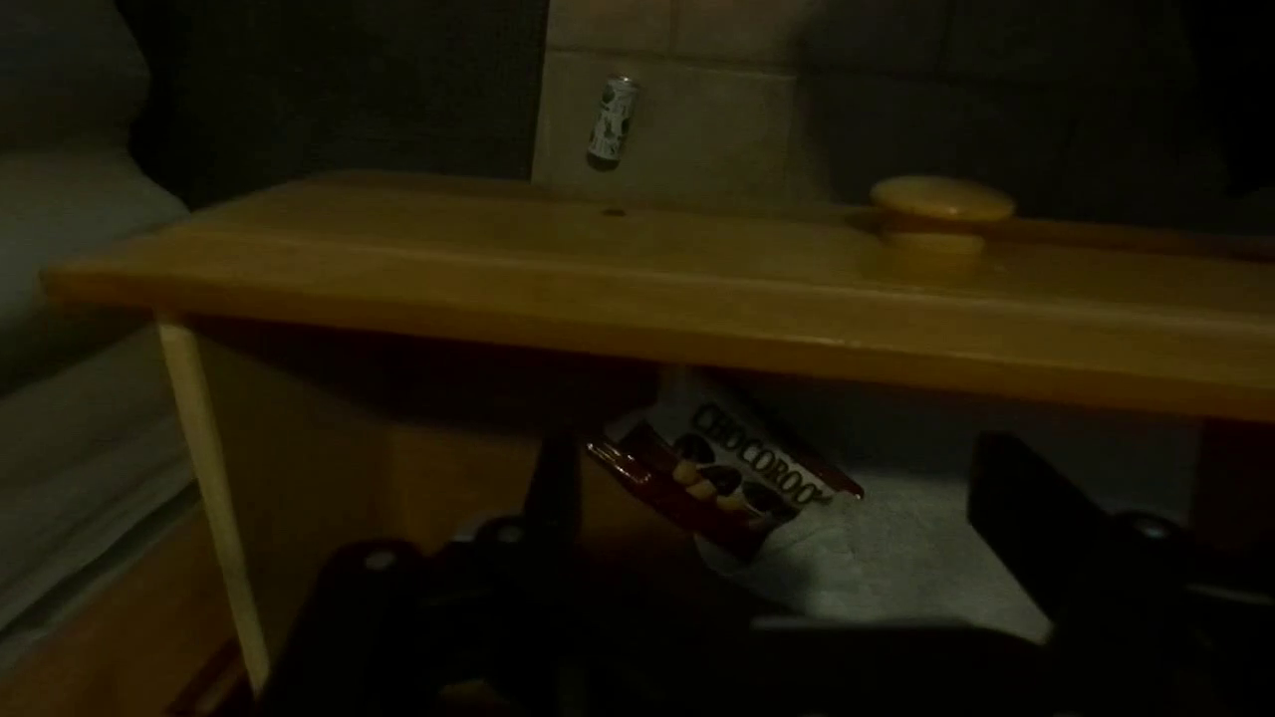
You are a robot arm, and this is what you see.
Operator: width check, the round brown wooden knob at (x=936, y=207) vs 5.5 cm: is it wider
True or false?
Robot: false
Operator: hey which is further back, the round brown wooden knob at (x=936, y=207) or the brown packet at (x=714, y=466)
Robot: the brown packet
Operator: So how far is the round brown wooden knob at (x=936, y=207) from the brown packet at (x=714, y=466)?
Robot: 15.9 cm
